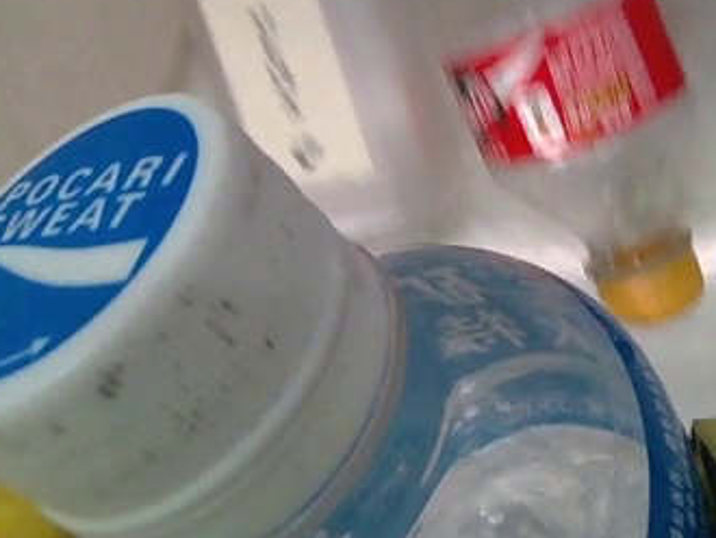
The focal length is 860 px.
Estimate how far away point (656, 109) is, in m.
0.216
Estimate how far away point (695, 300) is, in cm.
24.3
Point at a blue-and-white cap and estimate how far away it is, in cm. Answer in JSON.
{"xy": [148, 341], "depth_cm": 5.8}
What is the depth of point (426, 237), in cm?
29.4
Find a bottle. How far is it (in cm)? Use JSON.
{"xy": [322, 450], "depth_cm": 6.9}
